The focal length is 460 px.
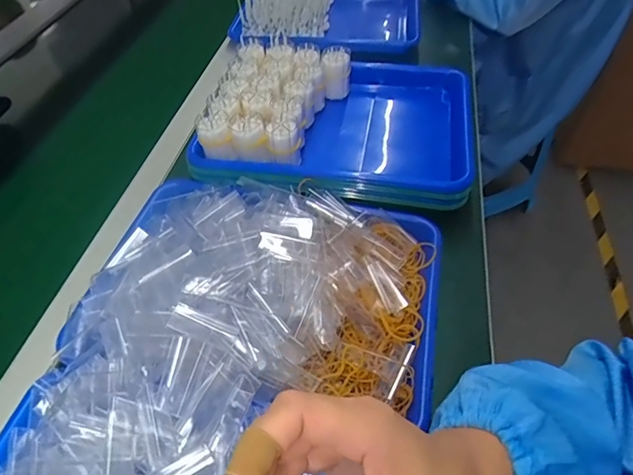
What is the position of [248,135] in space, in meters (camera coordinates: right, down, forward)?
(-0.077, -0.115, 0.516)

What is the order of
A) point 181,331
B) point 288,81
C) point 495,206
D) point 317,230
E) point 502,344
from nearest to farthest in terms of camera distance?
point 181,331
point 317,230
point 288,81
point 495,206
point 502,344

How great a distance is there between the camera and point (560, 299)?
1664 millimetres

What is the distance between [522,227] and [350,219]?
49.93 inches

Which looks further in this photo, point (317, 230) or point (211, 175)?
point (211, 175)

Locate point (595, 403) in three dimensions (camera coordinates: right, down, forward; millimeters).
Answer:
(172, 103, 299)

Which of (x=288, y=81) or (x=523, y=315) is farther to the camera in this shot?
(x=523, y=315)

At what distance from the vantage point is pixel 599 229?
1.55 meters

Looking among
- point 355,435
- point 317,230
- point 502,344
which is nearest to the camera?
point 355,435

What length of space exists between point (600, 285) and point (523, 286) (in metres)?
0.25

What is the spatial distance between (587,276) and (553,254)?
0.14 metres

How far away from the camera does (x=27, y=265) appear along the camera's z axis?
2.230 feet

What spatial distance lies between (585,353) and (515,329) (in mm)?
1415

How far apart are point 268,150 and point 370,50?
38.5 centimetres

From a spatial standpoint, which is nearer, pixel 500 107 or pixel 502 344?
pixel 500 107

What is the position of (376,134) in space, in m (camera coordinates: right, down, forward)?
(0.079, -0.138, 0.620)

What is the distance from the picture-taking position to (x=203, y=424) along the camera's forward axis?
32.6 centimetres

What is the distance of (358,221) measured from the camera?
0.49 metres

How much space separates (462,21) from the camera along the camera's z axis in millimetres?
915

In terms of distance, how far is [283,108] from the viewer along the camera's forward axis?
1.771 feet

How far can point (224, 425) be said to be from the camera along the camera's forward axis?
13.02 inches

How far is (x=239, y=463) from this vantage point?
175 millimetres

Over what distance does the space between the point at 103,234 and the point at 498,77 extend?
36.84 inches
